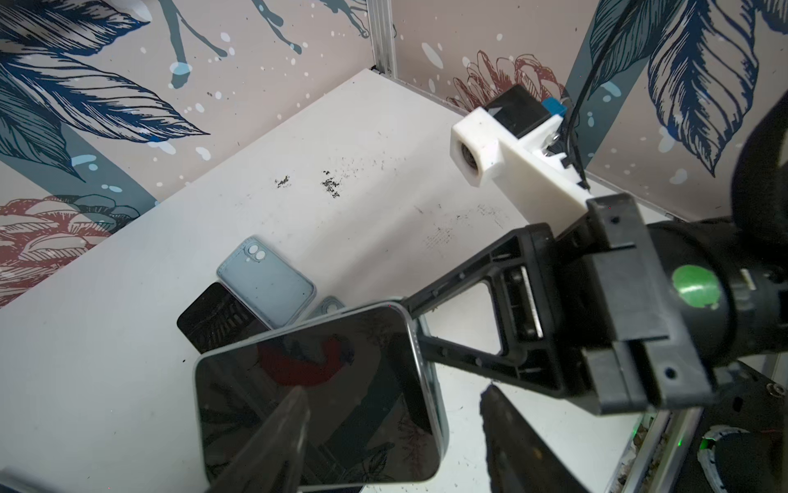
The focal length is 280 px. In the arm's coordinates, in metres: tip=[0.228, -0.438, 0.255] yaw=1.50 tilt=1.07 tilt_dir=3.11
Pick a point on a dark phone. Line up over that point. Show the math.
Dark phone: at (214, 315)
Where the gripper would land: (397, 407)
Offset right in the image ≈ -0.256 m
Offset up in the image ≈ 0.122 m
Image right, in the arm's axes = (cos(yaw), sin(yaw)) = (cos(1.50), sin(1.50)) = (0.071, 0.997)
Image up, in the arm's axes = (-sin(yaw), cos(yaw)) = (-0.997, 0.071)
Move = offset right × image right + offset up × image up = -0.256 × (0.071, 0.997) + 0.122 × (-0.997, 0.071) = (-0.140, -0.247) m
Target = tip + move = (0.228, -0.438) + (-0.140, -0.247) = (0.088, -0.685) m
Distance to move = √((-0.140)² + (-0.247)²) = 0.284 m
Lined up before moving (within 0.02 m)? 0.284 ≥ 0.02, so no
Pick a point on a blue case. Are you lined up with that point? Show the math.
Blue case: at (269, 290)
Where the gripper would land: (397, 407)
Offset right in the image ≈ -0.190 m
Offset up in the image ≈ 0.155 m
Image right, in the arm's axes = (cos(yaw), sin(yaw)) = (cos(1.50), sin(1.50)) = (0.071, 0.997)
Image up, in the arm's axes = (-sin(yaw), cos(yaw)) = (-0.997, 0.071)
Move = offset right × image right + offset up × image up = -0.190 × (0.071, 0.997) + 0.155 × (-0.997, 0.071) = (-0.168, -0.178) m
Target = tip + move = (0.228, -0.438) + (-0.168, -0.178) = (0.060, -0.616) m
Distance to move = √((-0.168)² + (-0.178)²) = 0.245 m
Lined up (within 0.02 m)? 0.245 ≥ 0.02, so no
